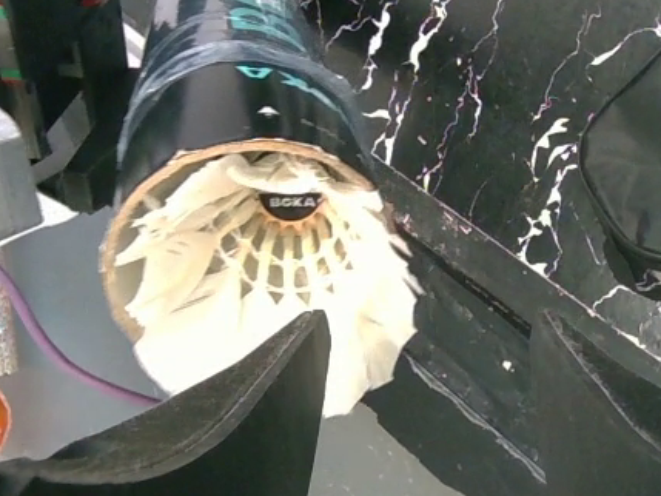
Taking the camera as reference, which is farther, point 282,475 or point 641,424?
point 282,475

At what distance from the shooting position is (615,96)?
328 millimetres

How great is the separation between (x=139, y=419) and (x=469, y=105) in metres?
0.34

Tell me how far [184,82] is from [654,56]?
252 millimetres

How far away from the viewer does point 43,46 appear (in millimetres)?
264

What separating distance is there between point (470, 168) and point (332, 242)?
26.0 centimetres

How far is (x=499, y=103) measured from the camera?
1.265ft

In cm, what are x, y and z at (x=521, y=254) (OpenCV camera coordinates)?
(11.4, 0.4, 38.4)

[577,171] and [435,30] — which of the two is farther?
[435,30]

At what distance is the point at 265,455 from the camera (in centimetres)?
9.6

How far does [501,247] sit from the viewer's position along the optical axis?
0.40 m

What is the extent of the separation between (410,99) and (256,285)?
29.0 cm

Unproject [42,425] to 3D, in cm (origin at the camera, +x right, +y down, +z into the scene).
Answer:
(-29.3, 18.4, 74.2)

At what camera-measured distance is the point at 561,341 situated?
0.382 ft

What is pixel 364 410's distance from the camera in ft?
1.54

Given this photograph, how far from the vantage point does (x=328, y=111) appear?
0.534 ft

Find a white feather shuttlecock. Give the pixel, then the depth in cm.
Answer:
[265,265], 16.4 cm

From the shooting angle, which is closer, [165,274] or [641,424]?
[641,424]
